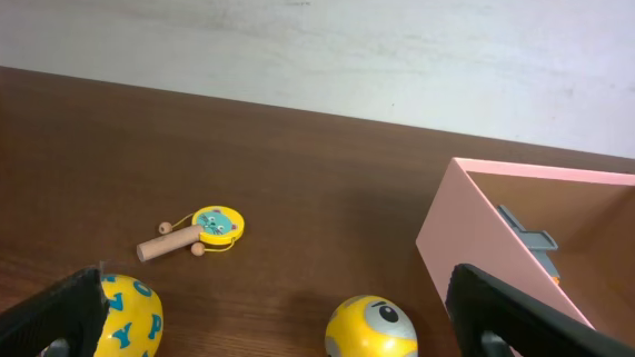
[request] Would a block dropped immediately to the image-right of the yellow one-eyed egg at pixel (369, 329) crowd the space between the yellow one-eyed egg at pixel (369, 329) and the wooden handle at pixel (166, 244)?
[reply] No
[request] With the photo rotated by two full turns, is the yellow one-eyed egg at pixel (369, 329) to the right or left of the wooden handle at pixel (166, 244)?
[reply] Right
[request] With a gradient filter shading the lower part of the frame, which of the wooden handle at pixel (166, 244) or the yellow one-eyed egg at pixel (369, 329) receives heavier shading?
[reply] The yellow one-eyed egg
